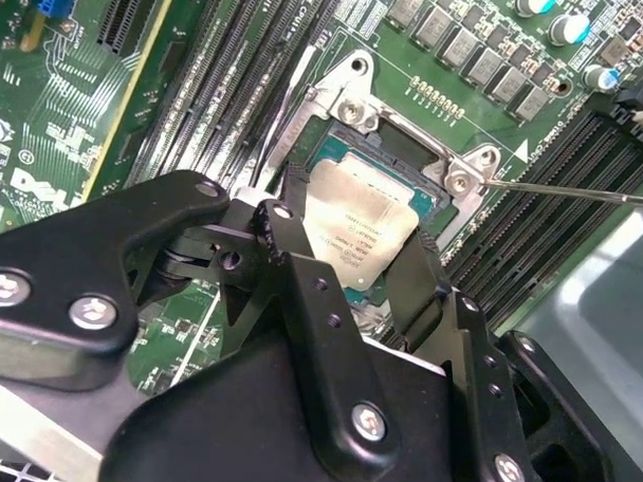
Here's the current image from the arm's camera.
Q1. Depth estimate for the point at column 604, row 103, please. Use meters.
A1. 0.135 m

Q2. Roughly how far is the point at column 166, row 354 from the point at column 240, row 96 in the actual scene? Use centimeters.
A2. 12.1 cm

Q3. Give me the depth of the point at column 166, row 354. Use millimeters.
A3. 191 mm

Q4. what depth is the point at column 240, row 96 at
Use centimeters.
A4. 14.0 cm

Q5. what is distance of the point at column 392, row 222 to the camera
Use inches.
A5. 6.0 in

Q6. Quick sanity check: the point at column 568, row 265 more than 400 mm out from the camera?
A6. no

